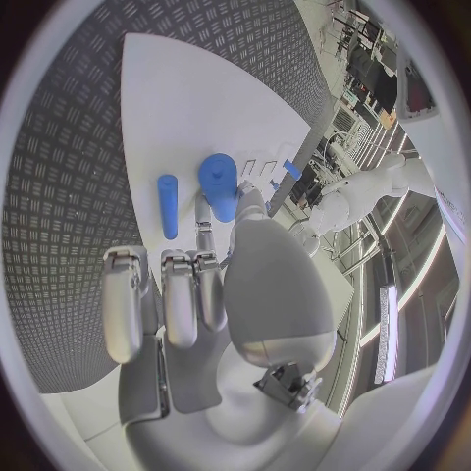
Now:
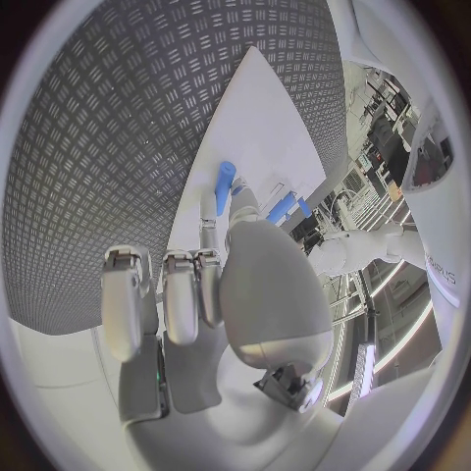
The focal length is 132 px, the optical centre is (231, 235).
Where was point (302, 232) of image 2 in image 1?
[302, 187]
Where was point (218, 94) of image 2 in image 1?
[119, 118]
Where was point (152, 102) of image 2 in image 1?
[62, 180]
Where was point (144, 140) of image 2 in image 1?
[76, 213]
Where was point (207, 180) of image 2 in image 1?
[158, 203]
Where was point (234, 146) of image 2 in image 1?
[169, 155]
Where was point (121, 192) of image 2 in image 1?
[84, 261]
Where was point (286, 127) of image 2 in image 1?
[231, 95]
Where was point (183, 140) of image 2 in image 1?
[110, 187]
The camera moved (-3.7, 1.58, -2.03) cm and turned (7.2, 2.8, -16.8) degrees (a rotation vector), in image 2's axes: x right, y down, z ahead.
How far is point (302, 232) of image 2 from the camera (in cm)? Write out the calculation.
Match in image 1: (302, 187)
Lens distortion: too large to triangulate
Depth by eye: about 184.9 cm
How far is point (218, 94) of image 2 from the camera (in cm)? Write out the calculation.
Match in image 1: (119, 118)
Lens distortion: too large to triangulate
Depth by eye: about 6.9 cm
